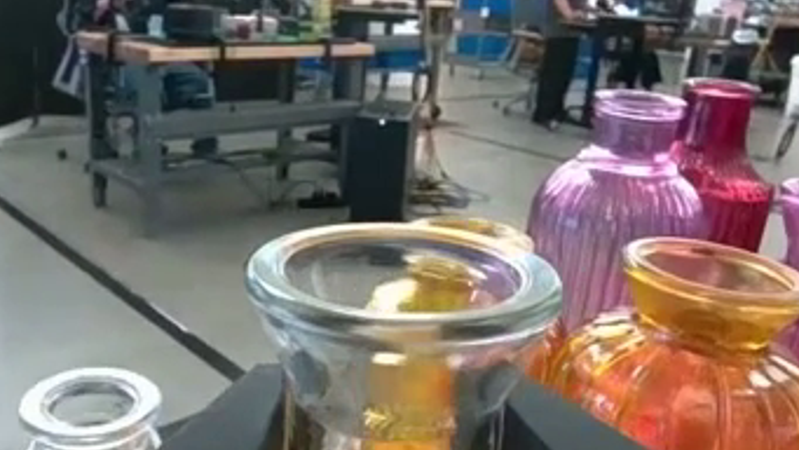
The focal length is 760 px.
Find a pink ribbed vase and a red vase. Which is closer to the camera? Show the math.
Pink ribbed vase: pixel (617, 195), depth ≈ 25.1 cm
Red vase: pixel (711, 158), depth ≈ 31.8 cm
Depths: 25.1 < 31.8
Closer: pink ribbed vase
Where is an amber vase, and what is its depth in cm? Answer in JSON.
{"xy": [675, 366], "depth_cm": 14.4}
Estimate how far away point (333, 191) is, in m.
4.045
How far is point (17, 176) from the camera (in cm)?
402.2
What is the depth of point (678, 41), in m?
4.983
